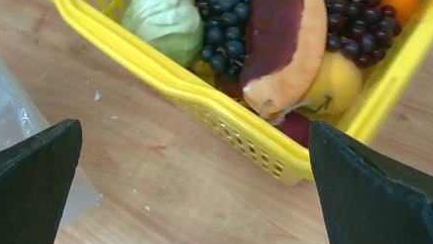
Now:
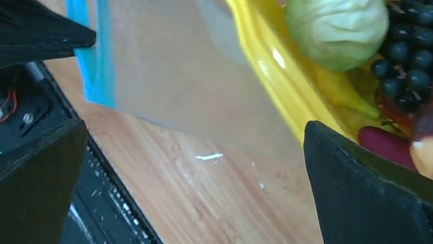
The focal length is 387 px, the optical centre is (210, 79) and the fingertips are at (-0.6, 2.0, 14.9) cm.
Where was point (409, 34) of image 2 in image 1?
[219, 21]
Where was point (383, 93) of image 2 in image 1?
[215, 70]
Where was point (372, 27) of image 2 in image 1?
[187, 19]
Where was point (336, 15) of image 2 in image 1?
[155, 15]
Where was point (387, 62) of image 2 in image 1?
[210, 46]
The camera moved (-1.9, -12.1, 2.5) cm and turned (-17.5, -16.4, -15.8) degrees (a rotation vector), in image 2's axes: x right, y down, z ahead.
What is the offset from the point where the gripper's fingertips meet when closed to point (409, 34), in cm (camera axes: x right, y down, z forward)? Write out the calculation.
In image 1: (219, 21)
Lens distortion: small
With the camera's turn undone = (219, 21) rotated by (17.5, 16.4, 15.8) degrees = (377, -94)
Disparity in y = -94 - 34 = -128 px
Pixels from centre = -94 - 79 = -173 px
Depth = (focal length · move down - pixels from centre · move ahead) / disparity = (387 · (-12.1) - (-173) · 2.5) / (-128) = (-4682.7 - (-432.5)) / (-128) = -4250.2 / (-128) = 33.2 cm
Right of the camera ≈ 17.3 cm
Down from the camera ≈ -3.9 cm
From the fingertips = (right, down, depth) - fingertips = (17.3, -3.9, 33.2) - (-0.6, 2.0, 14.9) = (17.9, -5.9, 18.3) cm
Between the fingers? no
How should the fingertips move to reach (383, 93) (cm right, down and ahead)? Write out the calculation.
In image 1: (215, 70)
Lens distortion: small
With the camera's turn undone = (215, 70) rotated by (17.5, 16.4, 15.8) degrees = (353, -37)
Disparity in y = -37 - 93 = -130 px
Pixels from centre = -37 - 79 = -116 px
Depth = (focal length · move down - pixels from centre · move ahead) / disparity = (387 · (-12.1) - (-116) · 2.5) / (-130) = (-4682.7 - (-290)) / (-130) = -4392.7 / (-130) = 33.8 cm
Right of the camera ≈ 15.3 cm
Down from the camera ≈ 1.2 cm
From the fingertips = (right, down, depth) - fingertips = (15.3, 1.2, 33.8) - (-0.6, 2.0, 14.9) = (15.9, -0.8, 18.9) cm
Between the fingers? no
